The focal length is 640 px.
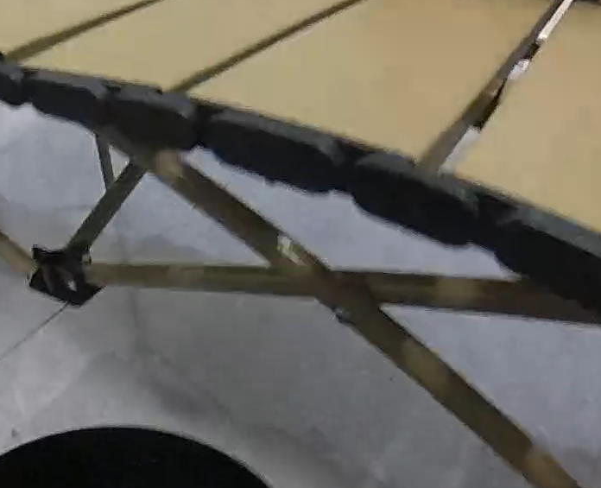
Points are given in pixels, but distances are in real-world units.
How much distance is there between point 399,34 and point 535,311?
10.4cm

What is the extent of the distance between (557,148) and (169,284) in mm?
239

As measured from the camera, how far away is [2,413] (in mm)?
664

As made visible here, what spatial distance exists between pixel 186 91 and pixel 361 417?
1.952ft

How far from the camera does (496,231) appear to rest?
10.6 centimetres

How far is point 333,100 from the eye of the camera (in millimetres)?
136

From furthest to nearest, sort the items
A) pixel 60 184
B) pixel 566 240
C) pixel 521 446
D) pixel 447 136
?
pixel 60 184, pixel 521 446, pixel 447 136, pixel 566 240

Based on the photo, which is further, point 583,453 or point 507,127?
point 583,453

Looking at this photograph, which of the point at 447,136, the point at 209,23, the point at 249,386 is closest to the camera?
the point at 447,136

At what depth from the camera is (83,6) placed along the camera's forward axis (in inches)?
8.19

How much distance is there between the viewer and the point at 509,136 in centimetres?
12.7

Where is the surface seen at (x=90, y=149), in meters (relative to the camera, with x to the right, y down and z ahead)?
(-0.395, -0.190, 1.186)

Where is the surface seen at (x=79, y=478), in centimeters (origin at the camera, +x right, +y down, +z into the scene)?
(-12.6, 13.5, 33.7)

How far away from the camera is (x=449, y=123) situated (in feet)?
0.42

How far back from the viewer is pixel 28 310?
2.653 feet

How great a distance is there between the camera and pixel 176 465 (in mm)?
334

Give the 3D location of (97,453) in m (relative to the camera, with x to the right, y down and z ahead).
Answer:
(-0.112, 0.116, 0.331)

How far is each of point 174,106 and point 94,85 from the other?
27 mm

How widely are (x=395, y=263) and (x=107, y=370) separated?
16.73 inches

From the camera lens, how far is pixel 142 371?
2.381 feet

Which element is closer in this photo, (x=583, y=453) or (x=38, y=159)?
(x=583, y=453)

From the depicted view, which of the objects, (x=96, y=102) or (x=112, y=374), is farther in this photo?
(x=112, y=374)

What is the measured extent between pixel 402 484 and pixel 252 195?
568 millimetres
